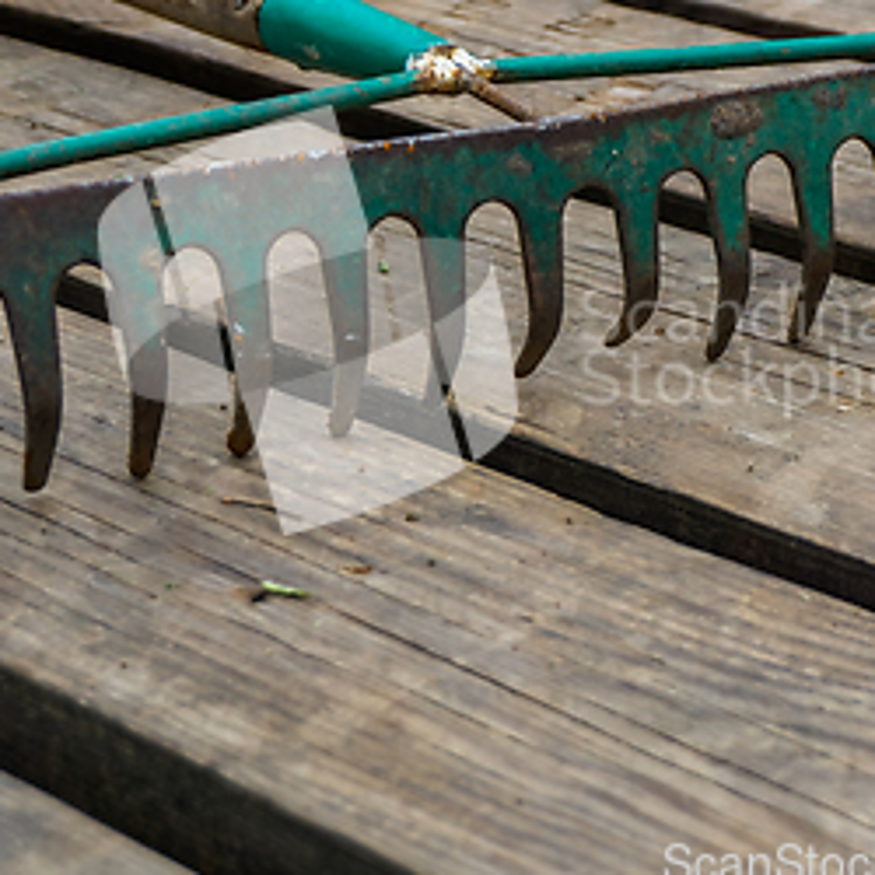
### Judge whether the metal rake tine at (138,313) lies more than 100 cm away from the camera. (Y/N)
N

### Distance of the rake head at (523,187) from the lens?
70.2 cm

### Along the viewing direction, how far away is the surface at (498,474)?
69.5 cm

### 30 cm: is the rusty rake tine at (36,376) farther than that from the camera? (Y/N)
Y

